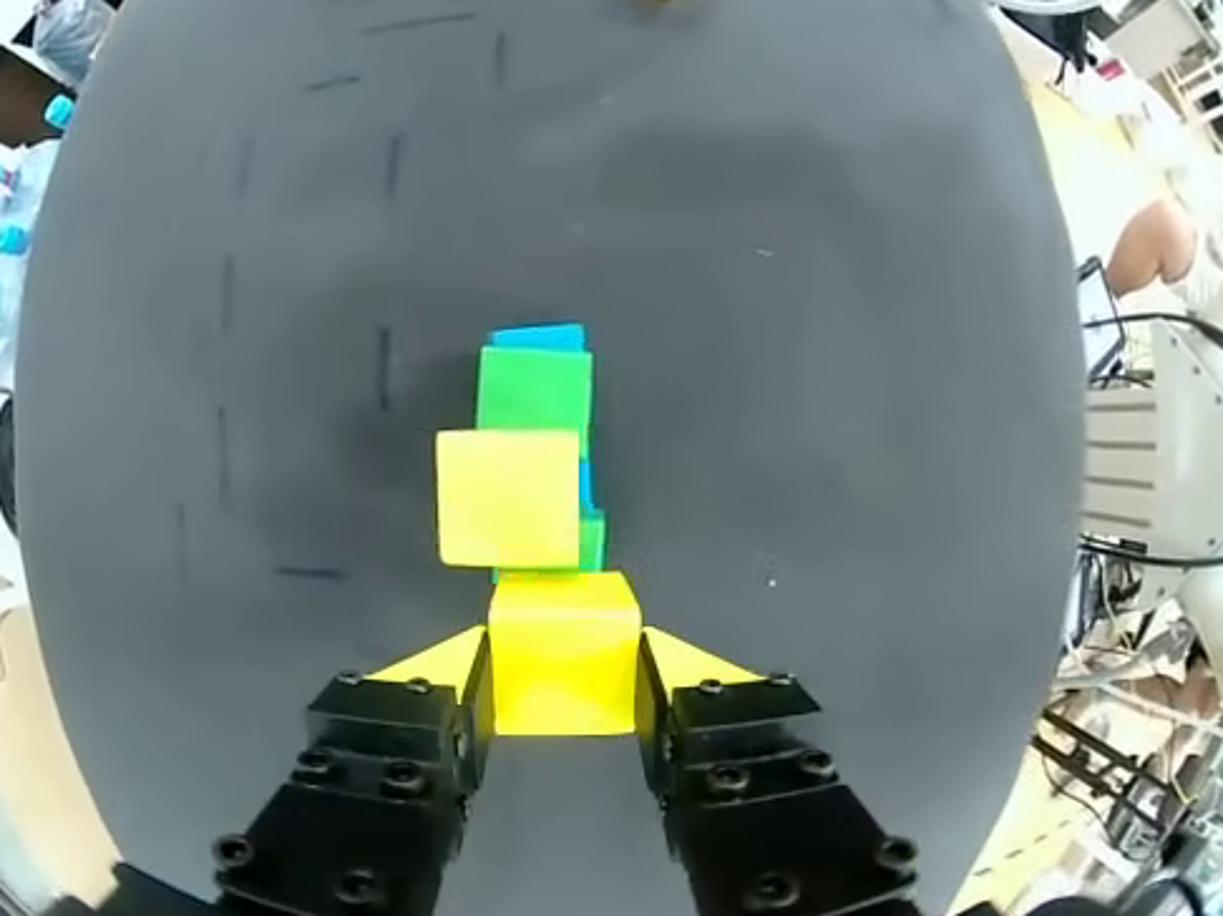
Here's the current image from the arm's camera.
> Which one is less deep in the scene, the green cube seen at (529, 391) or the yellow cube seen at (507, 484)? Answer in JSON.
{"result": "yellow cube"}
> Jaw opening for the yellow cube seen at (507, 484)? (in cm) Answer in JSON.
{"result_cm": 3.1}
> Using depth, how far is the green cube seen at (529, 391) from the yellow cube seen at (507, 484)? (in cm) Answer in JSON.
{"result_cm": 3.7}
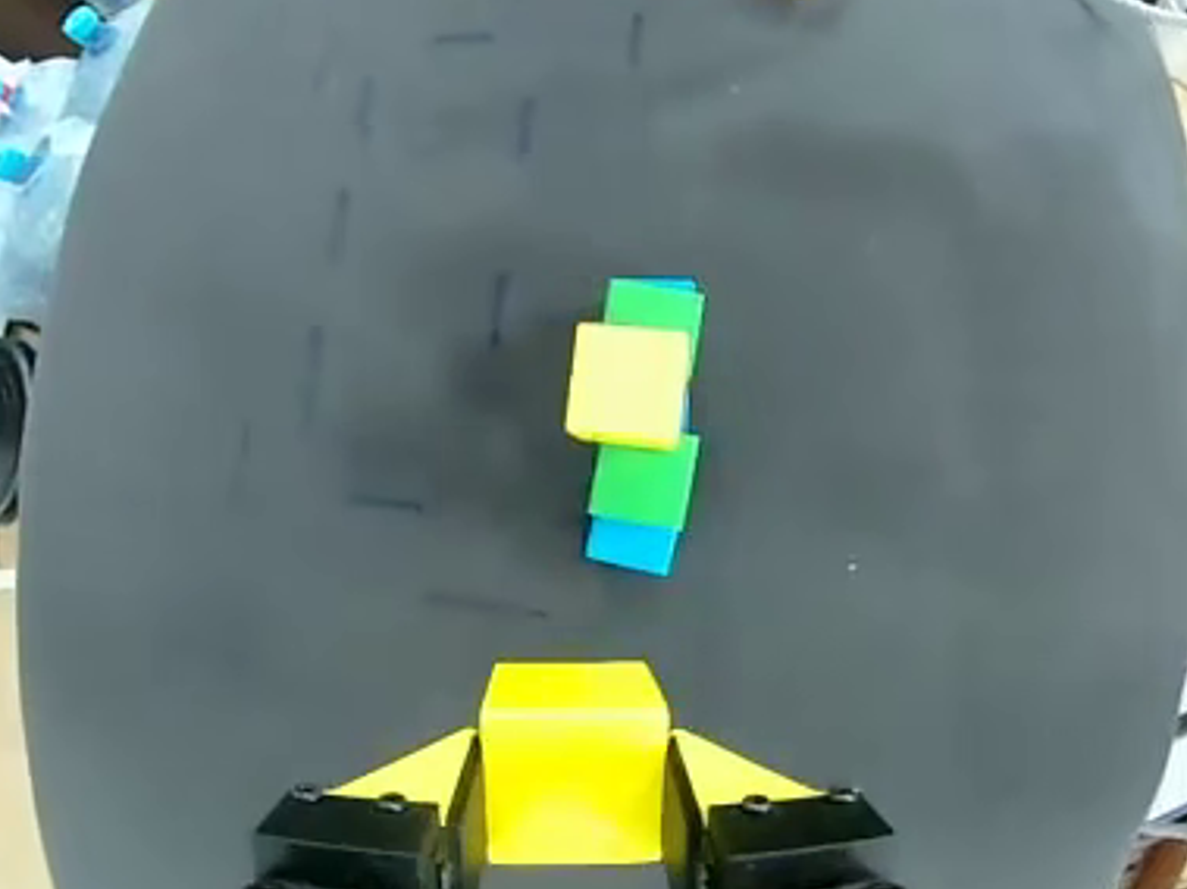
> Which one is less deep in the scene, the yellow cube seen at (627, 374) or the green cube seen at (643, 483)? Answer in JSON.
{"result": "yellow cube"}
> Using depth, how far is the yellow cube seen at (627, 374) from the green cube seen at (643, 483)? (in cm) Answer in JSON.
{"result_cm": 4.0}
